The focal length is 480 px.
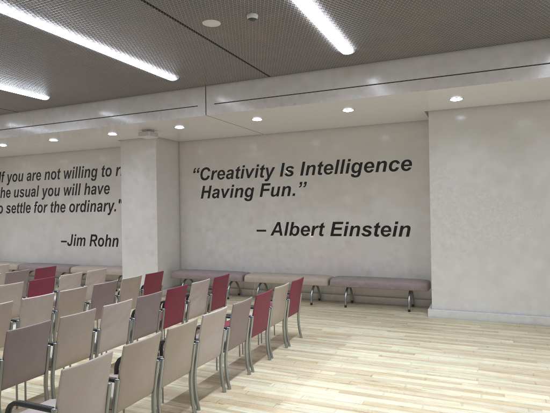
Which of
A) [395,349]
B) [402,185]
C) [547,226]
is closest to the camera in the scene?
[395,349]

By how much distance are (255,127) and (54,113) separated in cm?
408

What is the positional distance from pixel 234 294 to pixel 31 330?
6529mm

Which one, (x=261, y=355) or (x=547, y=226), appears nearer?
(x=261, y=355)

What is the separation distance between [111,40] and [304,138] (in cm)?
489

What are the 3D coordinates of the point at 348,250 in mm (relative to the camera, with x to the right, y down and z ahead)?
(1477, 884, 9597)

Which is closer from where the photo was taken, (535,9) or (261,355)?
(535,9)

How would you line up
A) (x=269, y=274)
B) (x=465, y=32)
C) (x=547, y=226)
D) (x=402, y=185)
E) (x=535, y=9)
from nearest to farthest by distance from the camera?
(x=535, y=9) → (x=465, y=32) → (x=547, y=226) → (x=402, y=185) → (x=269, y=274)

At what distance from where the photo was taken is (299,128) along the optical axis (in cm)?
967

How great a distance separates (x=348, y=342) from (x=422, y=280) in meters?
2.64

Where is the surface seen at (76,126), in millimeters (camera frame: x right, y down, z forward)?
(-3902, -1577, 9364)

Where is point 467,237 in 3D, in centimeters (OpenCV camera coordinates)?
(319, 51, 791)

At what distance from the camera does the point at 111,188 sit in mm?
12080

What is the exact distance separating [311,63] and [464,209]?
11.5ft

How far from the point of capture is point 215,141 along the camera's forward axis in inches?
427

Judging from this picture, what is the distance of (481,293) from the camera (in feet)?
25.7

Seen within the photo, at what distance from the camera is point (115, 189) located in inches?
473

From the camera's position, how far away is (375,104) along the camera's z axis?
7488 mm

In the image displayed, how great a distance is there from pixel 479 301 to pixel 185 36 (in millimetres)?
6096

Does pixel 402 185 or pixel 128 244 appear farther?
pixel 128 244

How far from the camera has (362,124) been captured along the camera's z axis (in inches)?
366

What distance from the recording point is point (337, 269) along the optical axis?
9.69m

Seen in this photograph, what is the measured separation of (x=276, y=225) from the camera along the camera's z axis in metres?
10.2
